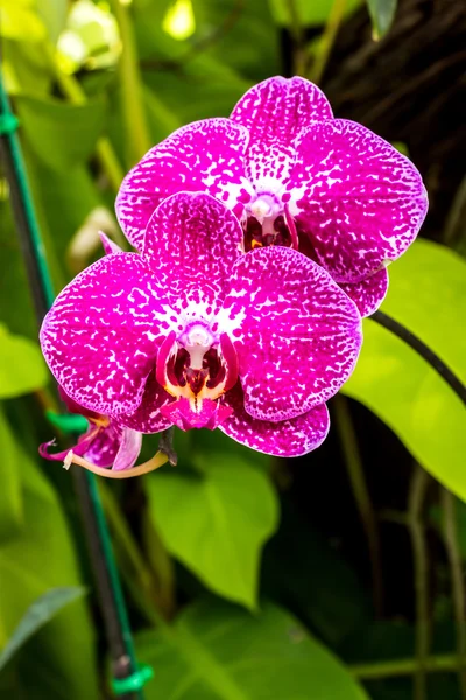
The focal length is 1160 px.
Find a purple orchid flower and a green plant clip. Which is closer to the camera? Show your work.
Purple orchid flower: pixel (206, 333), depth ≈ 32.2 cm
Green plant clip: pixel (133, 680), depth ≈ 44.0 cm
Comparison: 32.2 < 44.0
Closer to the camera: purple orchid flower
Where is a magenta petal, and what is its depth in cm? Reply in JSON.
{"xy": [290, 333], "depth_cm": 32.0}
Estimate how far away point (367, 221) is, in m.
0.325
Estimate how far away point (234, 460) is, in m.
0.600
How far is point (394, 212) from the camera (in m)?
0.322
